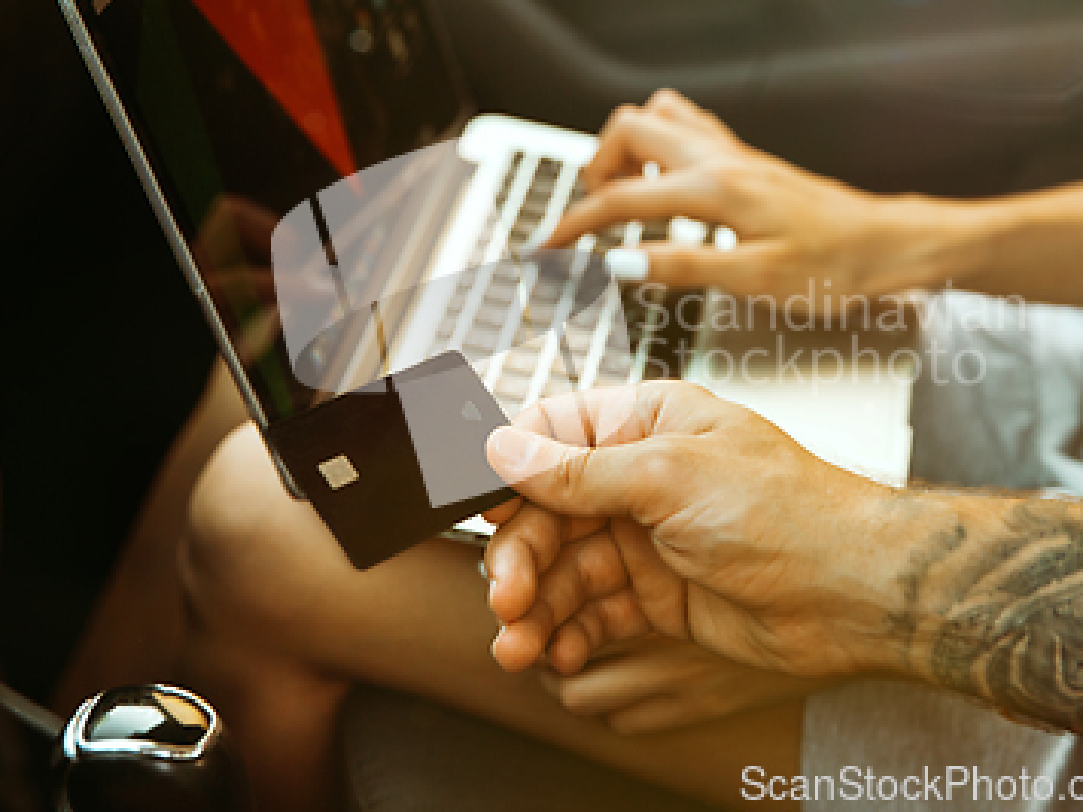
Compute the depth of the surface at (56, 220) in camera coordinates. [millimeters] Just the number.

520

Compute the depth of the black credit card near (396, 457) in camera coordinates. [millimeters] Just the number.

436

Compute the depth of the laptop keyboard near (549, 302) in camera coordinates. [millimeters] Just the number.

528

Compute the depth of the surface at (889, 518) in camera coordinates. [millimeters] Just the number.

429

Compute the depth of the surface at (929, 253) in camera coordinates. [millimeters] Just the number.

587

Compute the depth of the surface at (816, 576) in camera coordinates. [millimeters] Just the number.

420

